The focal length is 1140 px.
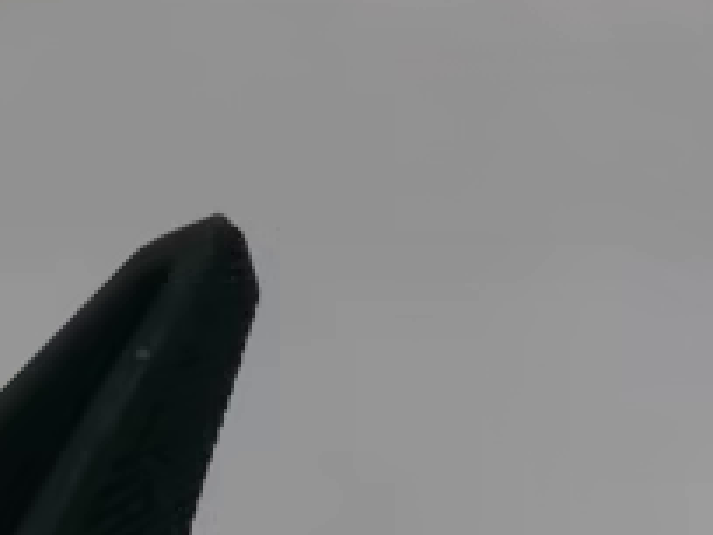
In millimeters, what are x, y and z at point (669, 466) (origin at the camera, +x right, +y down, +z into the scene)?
(77, 49, 269)

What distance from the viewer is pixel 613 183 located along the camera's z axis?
1.152ft

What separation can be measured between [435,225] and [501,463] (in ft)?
0.30

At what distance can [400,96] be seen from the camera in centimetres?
39.2

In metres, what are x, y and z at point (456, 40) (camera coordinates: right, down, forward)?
(0.037, -0.082, 0.417)

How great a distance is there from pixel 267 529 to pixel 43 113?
7.16 inches

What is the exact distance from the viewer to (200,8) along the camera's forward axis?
437 millimetres

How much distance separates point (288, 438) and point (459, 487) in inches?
1.74

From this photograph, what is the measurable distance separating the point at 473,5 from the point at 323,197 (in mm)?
124

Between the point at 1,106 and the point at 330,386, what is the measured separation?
0.537 feet

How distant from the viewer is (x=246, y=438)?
28.7 cm

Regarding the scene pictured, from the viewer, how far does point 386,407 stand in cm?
29.1

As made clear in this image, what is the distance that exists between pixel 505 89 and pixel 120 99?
0.412 feet

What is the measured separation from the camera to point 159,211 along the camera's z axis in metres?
0.35

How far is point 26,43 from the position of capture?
42.1cm

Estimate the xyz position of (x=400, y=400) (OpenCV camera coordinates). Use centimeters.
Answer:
(1.2, 3.4, 29.2)

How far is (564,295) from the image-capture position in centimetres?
31.6

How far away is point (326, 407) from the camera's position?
11.51 inches
